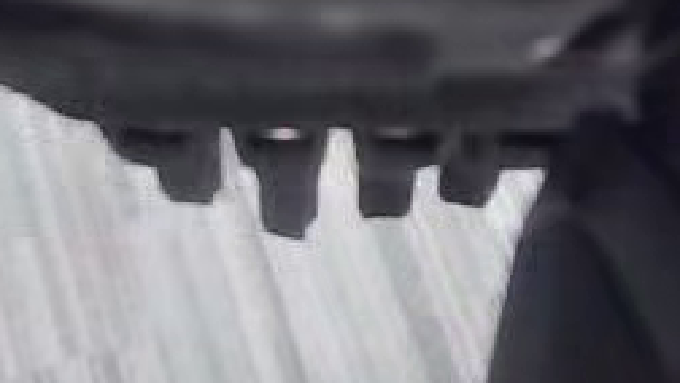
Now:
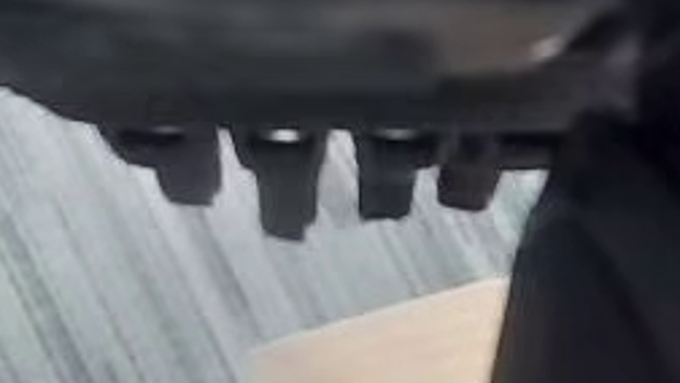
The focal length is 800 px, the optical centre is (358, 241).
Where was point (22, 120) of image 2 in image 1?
[139, 249]
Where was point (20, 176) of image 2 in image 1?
[133, 318]
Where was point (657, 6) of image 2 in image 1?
on the gripper
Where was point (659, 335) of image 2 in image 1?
on the gripper
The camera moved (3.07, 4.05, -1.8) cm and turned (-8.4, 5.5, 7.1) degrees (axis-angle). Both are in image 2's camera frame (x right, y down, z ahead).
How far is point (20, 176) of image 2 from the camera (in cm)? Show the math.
Same point in image 1: (133, 318)
Lens distortion: small
Corrected for the turn = (133, 318) rotated by (8.4, -5.5, -7.1) degrees = (54, 234)
Parallax in y = 234 - 176 = 58 px
Pixels from centre = 234 - 241 = -7 px
Depth = (focal length * move down - pixels from centre * move ahead) / parallax = (800 * 4.05 - (-7) * (-1.8)) / 58 = (3240 - 12.6) / 58 = 3227.4 / 58 = 55.6 cm
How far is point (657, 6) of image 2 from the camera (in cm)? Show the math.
Same point in image 1: it moves with the camera, so can't triangulate
Depth: about 5.3 cm
